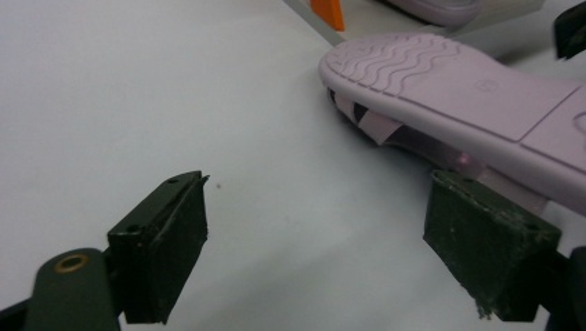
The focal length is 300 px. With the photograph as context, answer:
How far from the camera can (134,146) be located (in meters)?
0.168

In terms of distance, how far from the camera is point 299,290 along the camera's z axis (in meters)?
0.127

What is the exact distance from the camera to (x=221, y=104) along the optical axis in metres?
0.192

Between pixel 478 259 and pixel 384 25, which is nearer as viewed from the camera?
pixel 478 259

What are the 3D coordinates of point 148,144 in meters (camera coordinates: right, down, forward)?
(-0.082, -0.012, 0.170)

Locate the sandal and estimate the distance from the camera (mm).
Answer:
(469,90), 122 mm

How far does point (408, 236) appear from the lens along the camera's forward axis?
0.472ft

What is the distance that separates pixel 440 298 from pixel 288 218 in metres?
0.075

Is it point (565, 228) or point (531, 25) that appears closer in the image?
point (565, 228)

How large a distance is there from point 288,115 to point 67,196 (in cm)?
12.6

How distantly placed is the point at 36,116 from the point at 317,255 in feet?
0.600

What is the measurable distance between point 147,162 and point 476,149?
0.156 m

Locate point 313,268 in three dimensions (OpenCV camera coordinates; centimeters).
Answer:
(0.9, 4.6, 13.3)

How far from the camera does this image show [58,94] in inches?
7.47

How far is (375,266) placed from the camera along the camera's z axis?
0.135 metres

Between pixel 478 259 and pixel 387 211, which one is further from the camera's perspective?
pixel 387 211

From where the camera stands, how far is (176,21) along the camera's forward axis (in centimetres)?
25.0

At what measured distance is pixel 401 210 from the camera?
0.501ft
